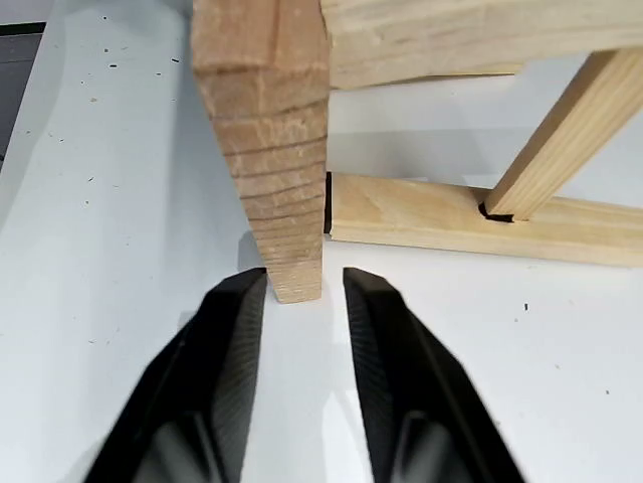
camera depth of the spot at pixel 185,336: 7.0cm
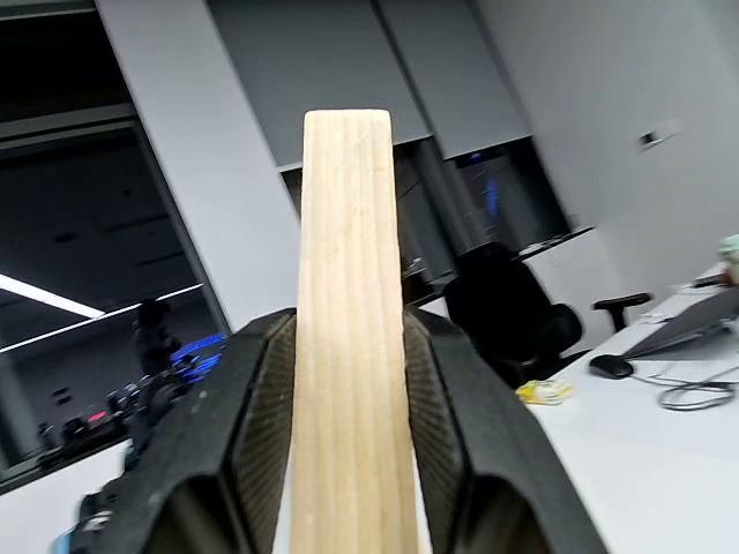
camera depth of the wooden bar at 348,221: 10.7cm
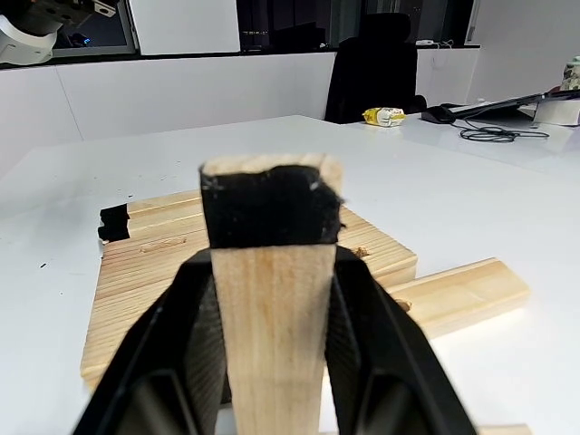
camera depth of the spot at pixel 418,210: 29.1cm
